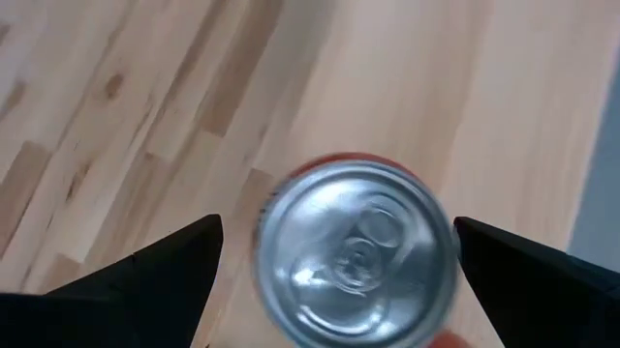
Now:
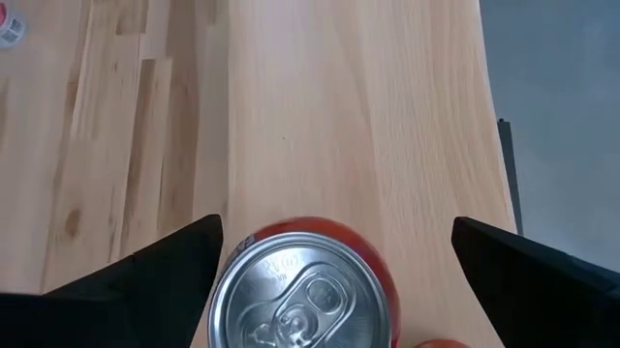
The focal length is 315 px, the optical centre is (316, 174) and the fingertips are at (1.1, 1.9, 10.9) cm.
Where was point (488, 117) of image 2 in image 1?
[584, 150]
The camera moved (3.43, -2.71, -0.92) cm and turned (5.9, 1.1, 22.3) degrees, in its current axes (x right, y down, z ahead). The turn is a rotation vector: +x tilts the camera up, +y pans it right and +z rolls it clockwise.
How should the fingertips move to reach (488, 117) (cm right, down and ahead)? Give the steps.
Same point in image 1: (584, 150)
Lens distortion: small
With the camera's turn undone = (584, 150) rotated by (-5.9, -1.1, -22.3) degrees = (547, 86)
Shift in x = 547 - 488 = 59 px
Pixels from centre = 547 - 316 = 231 px
Depth = (focal length * move right - pixels from centre * move ahead) / shift = (315 * 3.43 - 231 * (-0.92)) / 59 = (1080.45 - (-212.52)) / 59 = 1292.97 / 59 = 21.9 cm
Right of the camera = (x - centre x) * depth / focal length = (488 - 316) * 21.9 / 315 = 12.0 cm
Down from the camera = (y - centre y) * depth / focal length = (117 - 174) * 21.9 / 315 = -4.0 cm
Offset = (right, down, depth) - fingertips = (12.0, -4.0, 21.9) - (1.1, 1.9, 10.9) = (10.9, -5.9, 11.0) cm
Is that point where the fingertips would close? no
